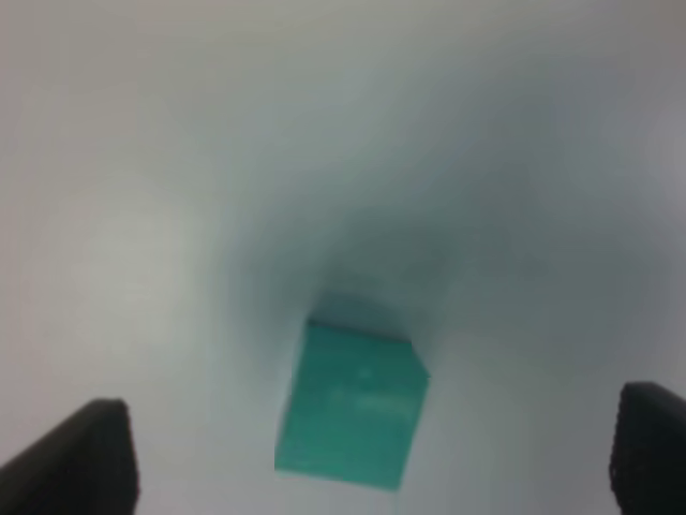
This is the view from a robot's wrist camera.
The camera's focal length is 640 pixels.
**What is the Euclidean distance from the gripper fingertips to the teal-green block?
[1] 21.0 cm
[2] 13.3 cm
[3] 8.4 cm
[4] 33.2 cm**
3

